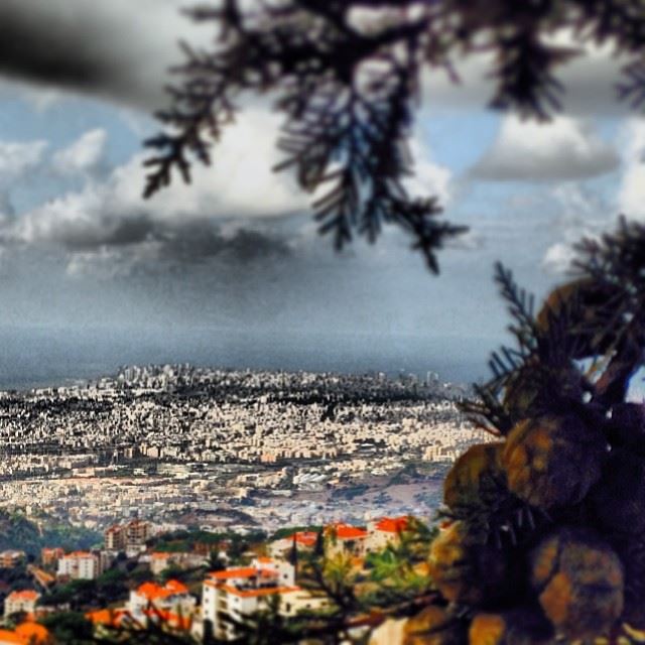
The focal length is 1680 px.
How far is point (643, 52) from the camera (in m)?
0.364
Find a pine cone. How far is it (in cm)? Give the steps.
Location: (578, 583)
Edges: (558, 529), (598, 636)
Size in the image = sqrt((598 - 558)**2 + (636 - 529)**2) = 114 px
Real size ~ 3.2 cm
Depth = focal length * real size / size in the image = 1680 * 3.2 / 114 = 47.2 cm
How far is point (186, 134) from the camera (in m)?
0.373
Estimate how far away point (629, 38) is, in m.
0.360
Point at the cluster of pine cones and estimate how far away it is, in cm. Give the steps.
Location: (544, 528)
Edges: (496, 643), (577, 283)
Size in the image = sqrt((577 - 496)**2 + (643 - 283)**2) = 369 px
Real size ~ 10.4 cm
Depth = focal length * real size / size in the image = 1680 * 10.4 / 369 = 47.3 cm
